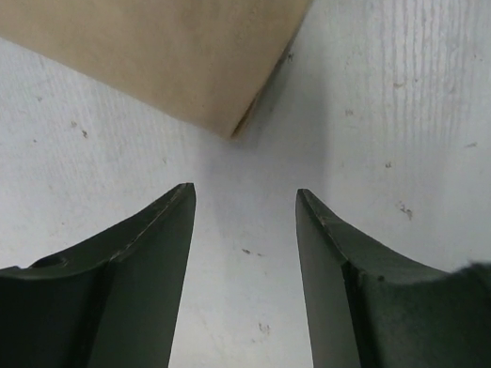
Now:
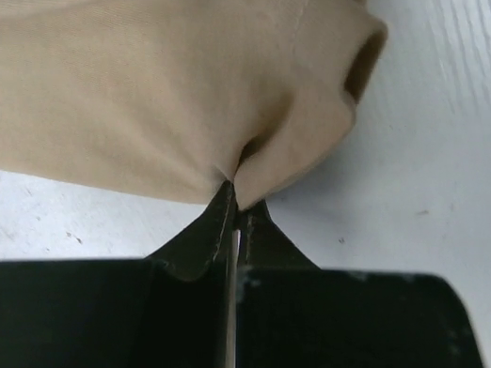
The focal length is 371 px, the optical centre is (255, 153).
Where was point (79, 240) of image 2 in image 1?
[84, 133]
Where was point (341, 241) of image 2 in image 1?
[388, 166]
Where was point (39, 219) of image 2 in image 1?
[40, 99]
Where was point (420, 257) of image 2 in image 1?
[454, 190]
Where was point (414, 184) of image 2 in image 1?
[474, 115]
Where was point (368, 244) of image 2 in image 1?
[412, 171]
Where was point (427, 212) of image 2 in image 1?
[476, 145]
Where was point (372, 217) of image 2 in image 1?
[426, 143]
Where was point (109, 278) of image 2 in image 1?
on the gripper
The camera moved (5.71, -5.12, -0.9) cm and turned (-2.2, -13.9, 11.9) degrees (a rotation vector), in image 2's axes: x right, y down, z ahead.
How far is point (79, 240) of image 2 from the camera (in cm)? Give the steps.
Same point in image 1: (84, 133)
Lens distortion: small
With the camera's turn undone = (84, 133) rotated by (2.2, 13.9, -11.9) degrees = (181, 145)
Shift in x = 181 − 79 = 102 px
Pixels from centre = 181 − 255 = -74 px
Depth = (focal length × move right − pixels from centre × move ahead) ÷ shift = (371 × 5.71 − (-74) × (-0.9)) ÷ 102 = (2118.41 − 66.6) ÷ 102 = 2051.81 ÷ 102 = 20.1 cm
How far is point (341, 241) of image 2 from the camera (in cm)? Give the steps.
Same point in image 1: (388, 166)
Lens distortion: small
With the camera's turn undone = (388, 166) rotated by (2.2, 13.9, -11.9) degrees = (499, 111)
Shift in x = 499 − 341 = 158 px
Pixels from centre = 499 − 255 = 244 px
Depth = (focal length × move right − pixels from centre × move ahead) ÷ shift = (371 × 5.71 − 244 × (-0.9)) ÷ 158 = (2118.41 − (-219.6)) ÷ 158 = 2338.01 ÷ 158 = 14.8 cm
